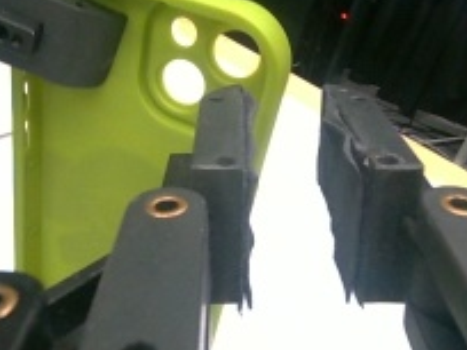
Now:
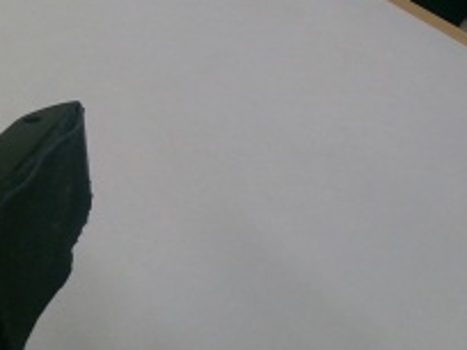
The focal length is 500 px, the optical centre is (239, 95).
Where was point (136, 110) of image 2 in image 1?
out of view
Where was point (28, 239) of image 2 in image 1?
on the gripper
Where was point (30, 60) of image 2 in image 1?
out of view
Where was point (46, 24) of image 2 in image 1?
hidden
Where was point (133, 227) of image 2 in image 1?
out of view
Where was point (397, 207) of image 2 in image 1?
out of view
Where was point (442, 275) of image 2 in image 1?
out of view
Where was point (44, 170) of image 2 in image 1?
on the gripper
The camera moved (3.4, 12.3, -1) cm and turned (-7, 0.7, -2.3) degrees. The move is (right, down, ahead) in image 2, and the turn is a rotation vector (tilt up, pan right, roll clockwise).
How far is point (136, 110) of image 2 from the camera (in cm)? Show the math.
Same point in image 1: out of view, so can't triangulate
Depth ≈ 23.0 cm
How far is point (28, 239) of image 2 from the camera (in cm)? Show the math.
Same point in image 1: it moves with the camera, so can't triangulate
Depth ≈ 7.1 cm
